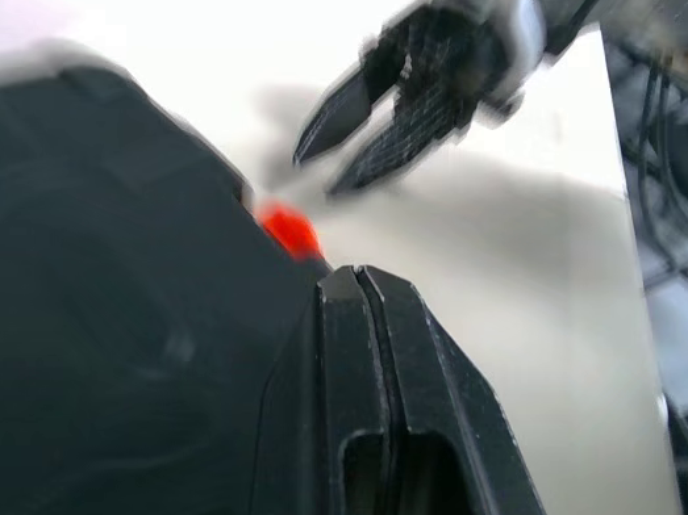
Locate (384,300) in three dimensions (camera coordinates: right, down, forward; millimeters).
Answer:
(6, 6, 77)

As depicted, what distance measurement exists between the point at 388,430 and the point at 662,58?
33.1 centimetres

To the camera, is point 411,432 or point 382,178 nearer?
point 411,432

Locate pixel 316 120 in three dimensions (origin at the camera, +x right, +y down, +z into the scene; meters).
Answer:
(-0.014, -0.069, 0.260)

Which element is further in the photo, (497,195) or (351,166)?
(497,195)

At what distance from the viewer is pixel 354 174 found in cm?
25.4

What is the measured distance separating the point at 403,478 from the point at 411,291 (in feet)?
0.092

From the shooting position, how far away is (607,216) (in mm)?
360

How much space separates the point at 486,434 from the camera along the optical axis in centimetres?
6.2

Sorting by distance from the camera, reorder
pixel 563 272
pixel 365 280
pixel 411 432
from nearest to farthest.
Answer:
pixel 411 432 → pixel 365 280 → pixel 563 272

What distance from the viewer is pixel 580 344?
273mm

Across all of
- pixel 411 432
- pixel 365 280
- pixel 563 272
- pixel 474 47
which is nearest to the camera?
pixel 411 432

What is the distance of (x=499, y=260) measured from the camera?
292 millimetres

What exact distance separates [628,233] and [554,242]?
0.231 feet

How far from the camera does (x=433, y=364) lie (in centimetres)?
6.8

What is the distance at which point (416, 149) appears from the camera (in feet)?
0.840

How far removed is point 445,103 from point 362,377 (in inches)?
8.51

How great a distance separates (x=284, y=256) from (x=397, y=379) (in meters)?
0.130

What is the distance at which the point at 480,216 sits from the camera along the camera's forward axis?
1.025ft

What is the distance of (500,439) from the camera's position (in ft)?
0.204

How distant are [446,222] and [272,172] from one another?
0.332 ft

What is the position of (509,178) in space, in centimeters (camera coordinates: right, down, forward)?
(11.0, -5.3, 35.2)

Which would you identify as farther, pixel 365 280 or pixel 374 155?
pixel 374 155
